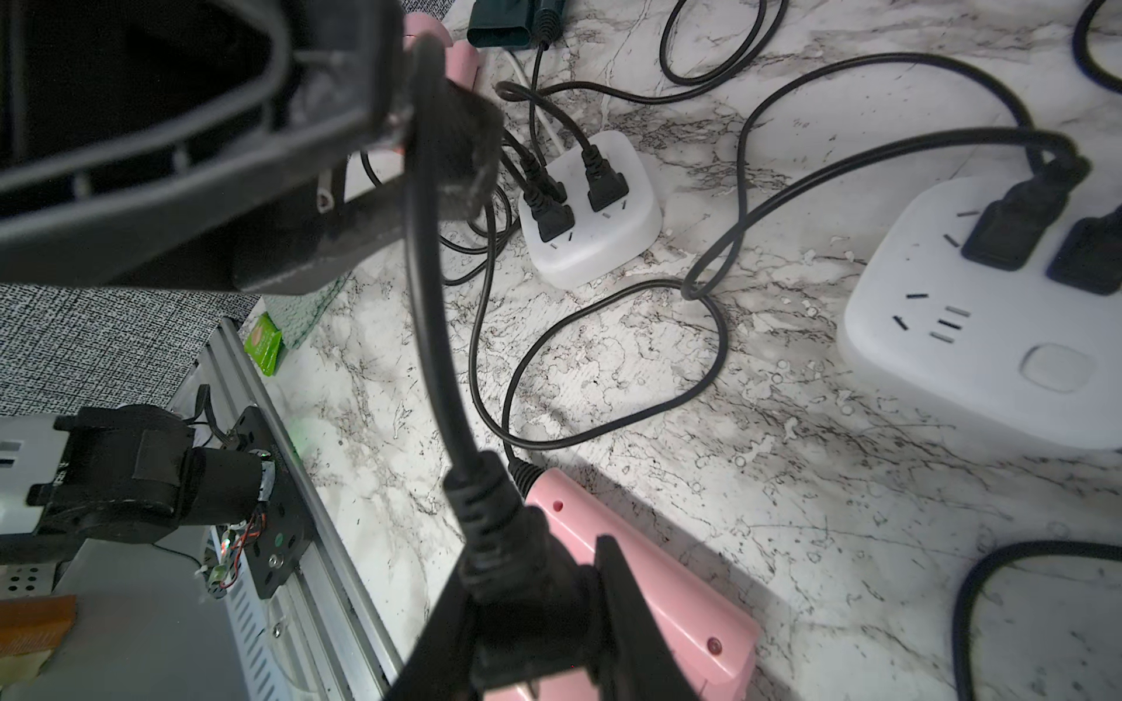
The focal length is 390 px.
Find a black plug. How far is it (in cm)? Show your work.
Location: (609, 188)
Edges: (586, 149), (612, 202)
Span in pixels = sqrt((612 - 586)^2 + (202 - 149)^2) = 59 px
Physical span ≈ 3.9 cm
Depth = focal length * physical span / span in pixels = 390 * 3.9 / 59 = 25.8 cm
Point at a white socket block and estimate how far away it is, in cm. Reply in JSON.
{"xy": [613, 235], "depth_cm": 26.5}
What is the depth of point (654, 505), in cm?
22.6
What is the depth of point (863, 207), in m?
0.23
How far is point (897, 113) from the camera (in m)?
0.23
